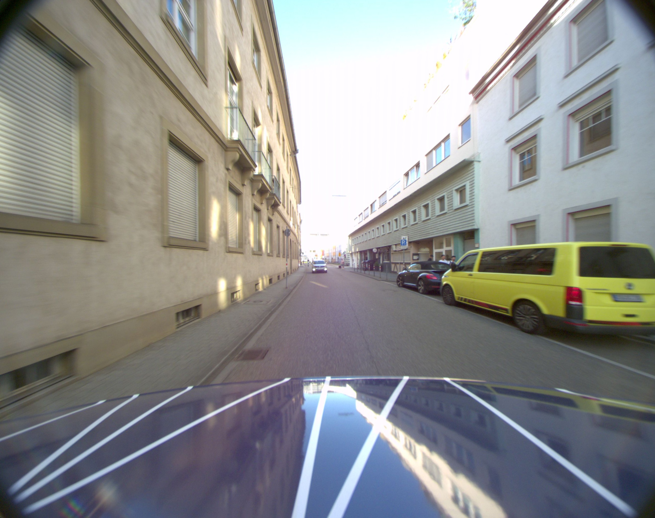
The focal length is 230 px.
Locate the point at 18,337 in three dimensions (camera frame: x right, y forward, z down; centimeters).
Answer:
(-306, 227, 75)

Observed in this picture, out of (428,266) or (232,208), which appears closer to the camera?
(232,208)

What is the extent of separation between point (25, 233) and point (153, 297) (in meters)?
1.85

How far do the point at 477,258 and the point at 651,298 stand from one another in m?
2.98

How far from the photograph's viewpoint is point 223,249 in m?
6.86

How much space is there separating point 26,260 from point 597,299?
7.81 meters

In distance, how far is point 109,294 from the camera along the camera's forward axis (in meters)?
3.24

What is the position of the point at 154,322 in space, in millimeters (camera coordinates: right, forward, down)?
(-3100, 4095, 1086)

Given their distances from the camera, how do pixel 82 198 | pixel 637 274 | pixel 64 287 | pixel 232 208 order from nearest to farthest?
pixel 64 287 → pixel 82 198 → pixel 637 274 → pixel 232 208

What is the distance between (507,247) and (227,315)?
1110cm

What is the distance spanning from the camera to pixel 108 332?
3214mm

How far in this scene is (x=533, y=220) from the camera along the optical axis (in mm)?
8436

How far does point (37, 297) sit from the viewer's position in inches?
95.9

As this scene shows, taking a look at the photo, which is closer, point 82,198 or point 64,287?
point 64,287

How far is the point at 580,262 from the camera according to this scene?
4067 millimetres

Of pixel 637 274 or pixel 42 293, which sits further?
pixel 637 274

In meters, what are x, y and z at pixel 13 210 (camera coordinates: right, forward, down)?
(-3.29, 2.40, -0.53)

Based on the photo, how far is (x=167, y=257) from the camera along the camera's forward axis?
4.44 m

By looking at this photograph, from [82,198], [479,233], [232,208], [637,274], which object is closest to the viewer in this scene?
[82,198]

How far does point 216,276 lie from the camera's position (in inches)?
252

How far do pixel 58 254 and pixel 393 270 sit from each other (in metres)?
23.2

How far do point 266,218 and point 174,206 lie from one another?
763 centimetres

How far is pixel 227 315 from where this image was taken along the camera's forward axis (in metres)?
6.66
